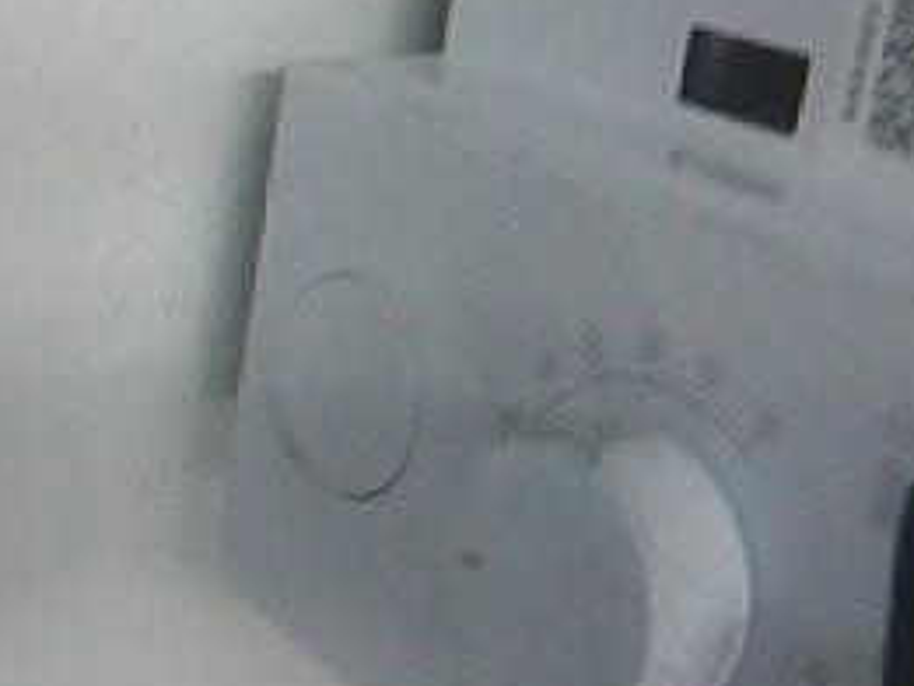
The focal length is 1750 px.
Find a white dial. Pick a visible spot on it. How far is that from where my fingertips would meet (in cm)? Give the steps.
Where the fingertips would meet: pixel (215, 624), depth: about 12.0 cm
White dial: pixel (649, 582), depth: about 20.8 cm
Ahead = object depth - fingertip depth = 20.8 - 12.0 = 8.8 cm
Right of the fingertips: about 5.2 cm
Down from the fingertips: about 1.8 cm
Straight-line distance = sqrt(ahead^2 + right^2 + down^2) = sqrt(8.8^2 + 5.2^2 + 1.8^2) = 10.4 cm
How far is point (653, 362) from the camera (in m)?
0.23
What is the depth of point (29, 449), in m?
0.30
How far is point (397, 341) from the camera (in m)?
0.27
